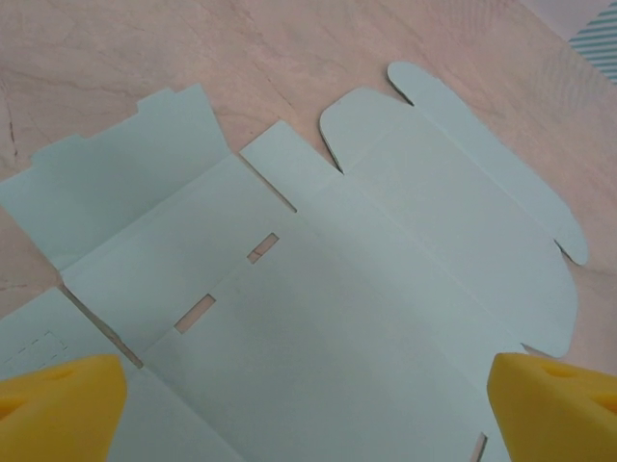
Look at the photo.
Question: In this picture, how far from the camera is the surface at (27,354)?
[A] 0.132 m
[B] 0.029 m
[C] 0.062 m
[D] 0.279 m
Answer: [A]

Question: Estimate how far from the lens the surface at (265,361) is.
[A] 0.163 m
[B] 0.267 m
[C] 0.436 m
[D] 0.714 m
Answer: [A]

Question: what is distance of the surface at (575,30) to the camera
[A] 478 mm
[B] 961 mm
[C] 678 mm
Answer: [A]

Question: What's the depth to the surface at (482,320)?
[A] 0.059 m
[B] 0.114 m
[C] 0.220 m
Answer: [C]

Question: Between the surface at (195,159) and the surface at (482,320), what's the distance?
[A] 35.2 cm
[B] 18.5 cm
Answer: [B]

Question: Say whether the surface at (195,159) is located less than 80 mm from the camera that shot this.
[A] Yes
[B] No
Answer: [B]

